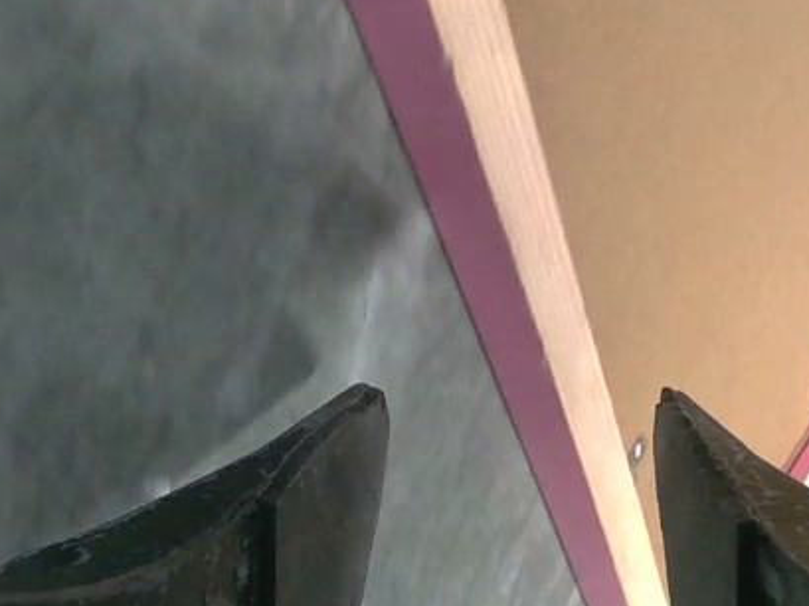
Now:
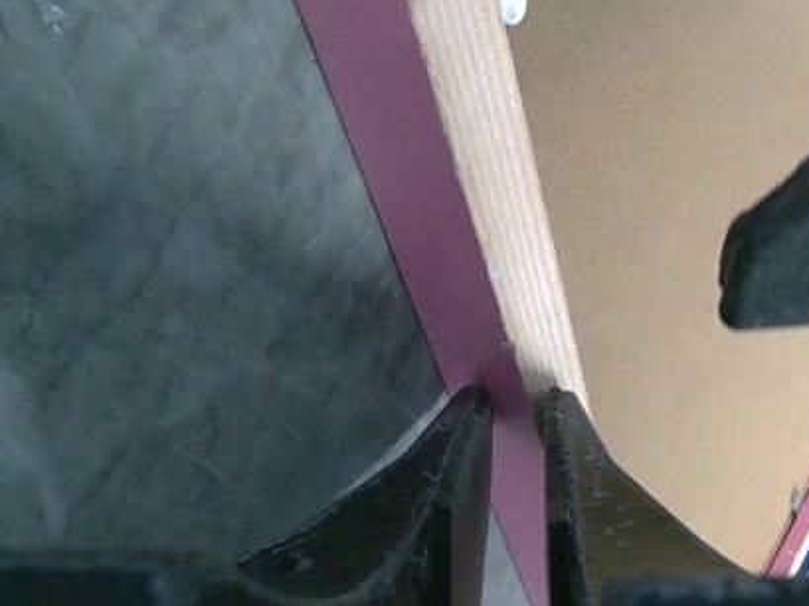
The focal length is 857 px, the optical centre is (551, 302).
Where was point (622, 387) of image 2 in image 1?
[601, 194]
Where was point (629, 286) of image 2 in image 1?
[604, 80]
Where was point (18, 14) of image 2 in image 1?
out of view
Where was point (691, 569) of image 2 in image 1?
on the gripper
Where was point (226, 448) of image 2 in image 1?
[158, 127]
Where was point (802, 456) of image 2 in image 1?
out of view
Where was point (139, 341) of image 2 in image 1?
out of view
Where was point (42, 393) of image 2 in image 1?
out of view
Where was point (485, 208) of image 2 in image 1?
out of view
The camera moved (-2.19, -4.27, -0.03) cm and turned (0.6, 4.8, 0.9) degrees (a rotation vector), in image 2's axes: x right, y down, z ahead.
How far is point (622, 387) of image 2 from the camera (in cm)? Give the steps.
In image 1: (601, 194)
Lens distortion: small
With the camera's turn undone = (601, 194) rotated by (-0.6, -4.8, -0.9) degrees = (527, 203)
Disparity in y = 203 − 387 = -184 px
Pixels from centre = 203 − 302 = -99 px
Depth = (focal length × move down − pixels from centre × move ahead) ÷ disparity = (857 × (-4.27) − (-99) × (-0.03)) ÷ (-184) = (-3659.39 − 2.97) ÷ (-184) = -3662.36 ÷ (-184) = 19.9 cm
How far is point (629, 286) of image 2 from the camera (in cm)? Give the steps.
In image 1: (604, 80)
Lens distortion: small
With the camera's turn undone = (604, 80) rotated by (-0.6, -4.8, -0.9) degrees = (529, 90)
Disparity in y = 90 − 286 = -196 px
Pixels from centre = 90 − 302 = -212 px
Depth = (focal length × move down − pixels from centre × move ahead) ÷ disparity = (857 × (-4.27) − (-212) × (-0.03)) ÷ (-196) = (-3659.39 − 6.36) ÷ (-196) = -3665.75 ÷ (-196) = 18.7 cm
